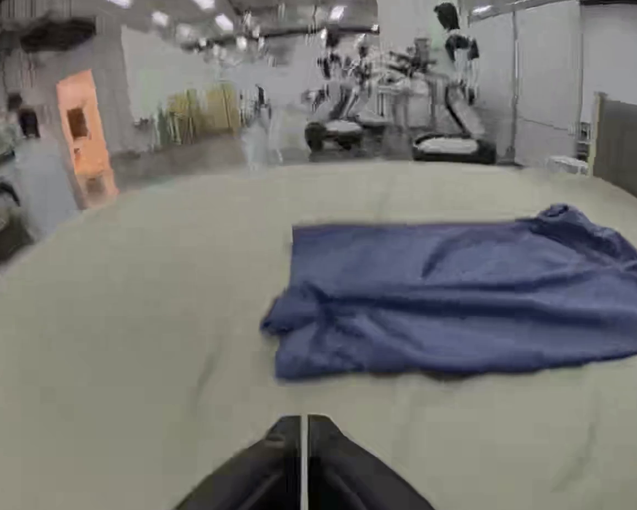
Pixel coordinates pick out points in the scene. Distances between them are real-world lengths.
Judging from the image, how far is point [548, 205] from point [58, 91]?
Answer: 860.8 centimetres
For point [42, 220] and point [58, 91], whose distance to the camera is larger?
Answer: Point [58, 91]
Point [548, 205]: less than 100 centimetres from camera? True or false?
Answer: True
Tell me the distance between point [387, 214] and point [42, 220].
Answer: 252.2 centimetres
From the camera, how far is point [150, 147]?
Answer: 595.7 centimetres
